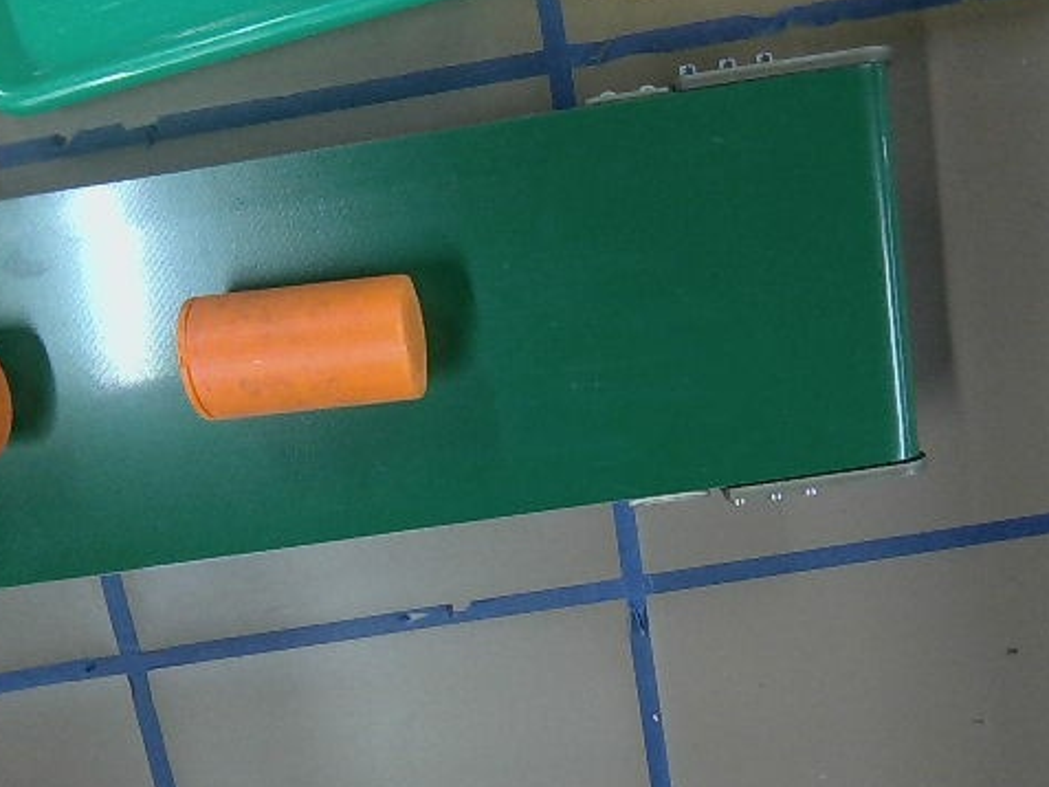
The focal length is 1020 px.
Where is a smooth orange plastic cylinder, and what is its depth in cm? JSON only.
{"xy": [328, 346], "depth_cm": 36.1}
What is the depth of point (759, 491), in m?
0.402
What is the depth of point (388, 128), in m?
0.443
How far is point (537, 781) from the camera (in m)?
0.508
